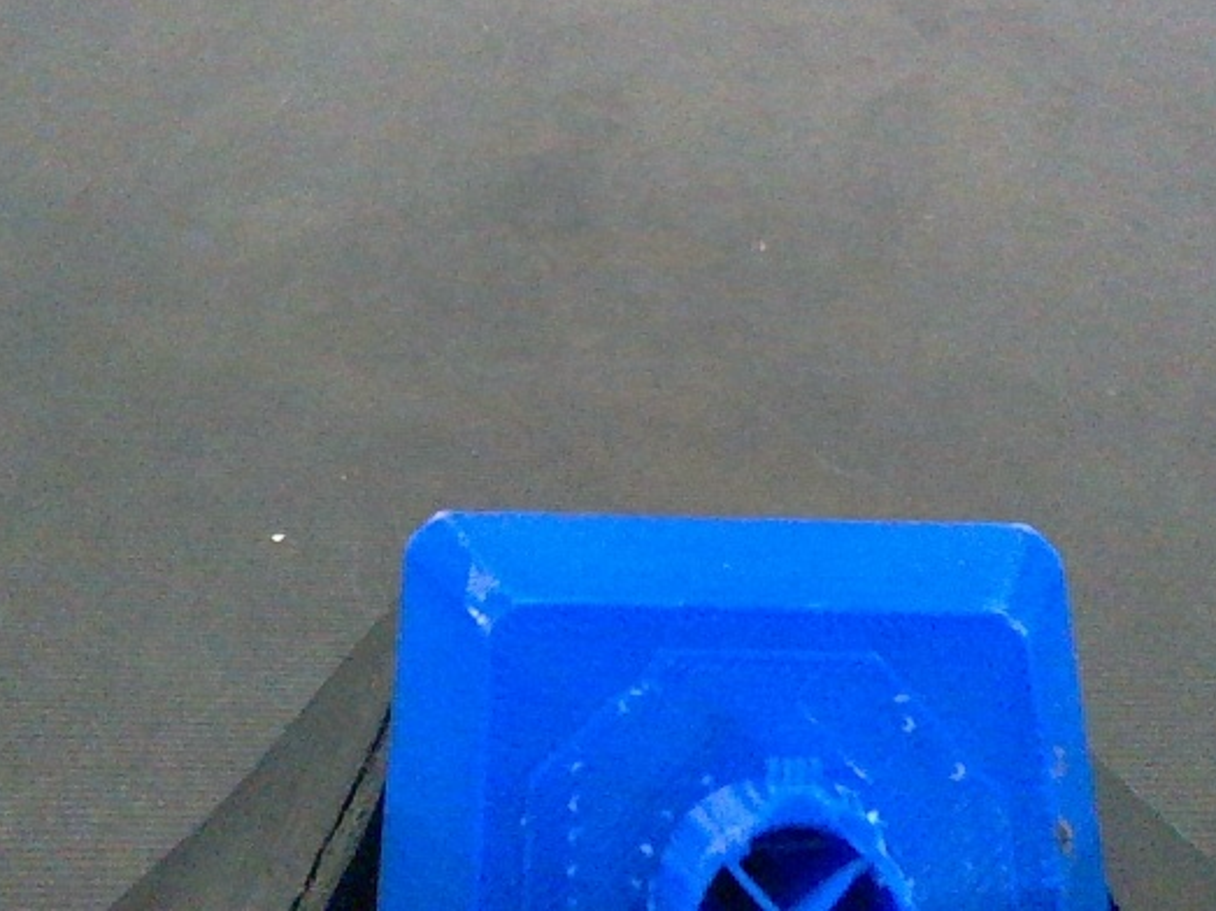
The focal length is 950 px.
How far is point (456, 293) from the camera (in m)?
0.481
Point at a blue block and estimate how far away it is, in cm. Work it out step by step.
Location: (666, 714)
Edges: (394, 712), (1079, 712)
Size in the image = 1079 - 394 = 685 px
Physical size ~ 4.6 cm
Distance = focal length * physical size / size in the image = 950 * 4.6 / 685 = 6.4 cm
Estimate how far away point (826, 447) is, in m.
0.403
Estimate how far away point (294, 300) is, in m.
0.477
